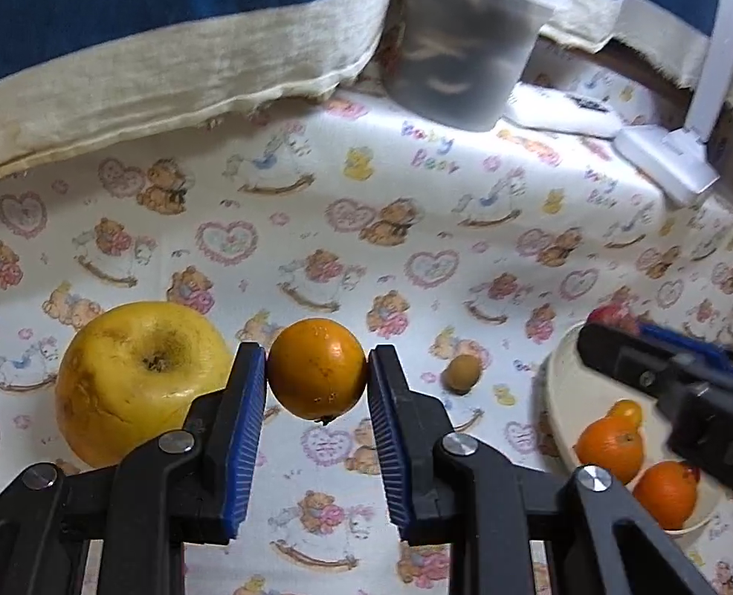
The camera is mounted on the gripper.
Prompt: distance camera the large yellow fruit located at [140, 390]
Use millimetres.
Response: approximately 164 millimetres

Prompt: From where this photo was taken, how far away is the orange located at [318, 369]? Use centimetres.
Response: approximately 11.7 centimetres

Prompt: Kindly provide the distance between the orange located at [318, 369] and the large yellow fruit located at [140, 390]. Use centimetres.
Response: approximately 9.2 centimetres

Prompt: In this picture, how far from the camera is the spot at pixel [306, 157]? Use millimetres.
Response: approximately 229 millimetres

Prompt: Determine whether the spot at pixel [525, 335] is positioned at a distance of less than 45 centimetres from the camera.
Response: yes

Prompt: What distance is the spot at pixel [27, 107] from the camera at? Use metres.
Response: approximately 0.140 metres

